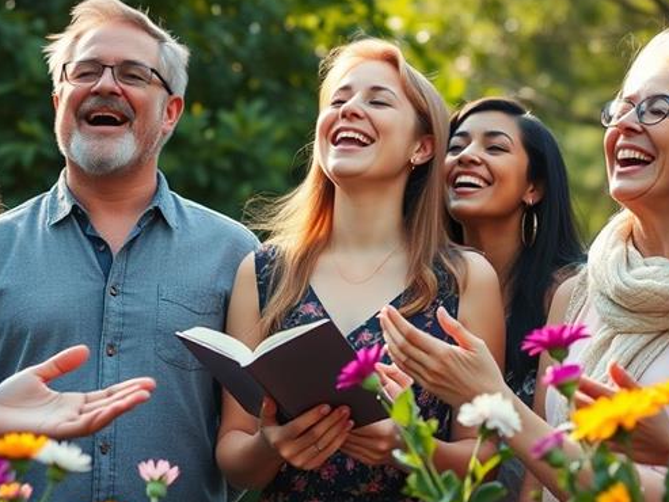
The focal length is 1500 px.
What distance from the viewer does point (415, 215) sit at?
4.39 metres

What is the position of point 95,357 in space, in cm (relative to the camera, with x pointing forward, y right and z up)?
(416, -66, -29)

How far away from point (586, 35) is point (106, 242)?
833 cm

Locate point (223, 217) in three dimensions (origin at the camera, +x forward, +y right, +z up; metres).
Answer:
(4.54, -0.34, 0.10)

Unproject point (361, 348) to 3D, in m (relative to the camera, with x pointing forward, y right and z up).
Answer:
(4.01, 0.07, -0.26)

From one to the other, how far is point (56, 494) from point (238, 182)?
2.49 metres

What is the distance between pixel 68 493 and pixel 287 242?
36.7 inches

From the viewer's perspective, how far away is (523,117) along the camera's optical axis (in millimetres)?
4968

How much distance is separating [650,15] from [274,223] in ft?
20.7

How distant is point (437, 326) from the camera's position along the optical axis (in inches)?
160

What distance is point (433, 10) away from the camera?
1508 cm

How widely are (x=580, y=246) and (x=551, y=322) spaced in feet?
1.70

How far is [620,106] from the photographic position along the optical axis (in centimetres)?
409

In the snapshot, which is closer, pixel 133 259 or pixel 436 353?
pixel 436 353

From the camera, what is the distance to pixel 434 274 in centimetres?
417

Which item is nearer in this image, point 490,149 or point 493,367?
point 493,367

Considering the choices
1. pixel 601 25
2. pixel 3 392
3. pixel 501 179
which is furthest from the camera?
pixel 601 25

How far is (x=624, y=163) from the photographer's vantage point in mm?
4026

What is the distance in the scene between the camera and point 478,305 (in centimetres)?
413

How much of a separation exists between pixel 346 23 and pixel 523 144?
225 cm

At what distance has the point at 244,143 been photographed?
6.29 metres

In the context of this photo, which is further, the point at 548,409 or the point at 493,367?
the point at 548,409

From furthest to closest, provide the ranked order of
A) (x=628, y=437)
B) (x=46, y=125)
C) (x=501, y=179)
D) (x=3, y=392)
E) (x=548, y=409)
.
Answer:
1. (x=46, y=125)
2. (x=501, y=179)
3. (x=548, y=409)
4. (x=3, y=392)
5. (x=628, y=437)
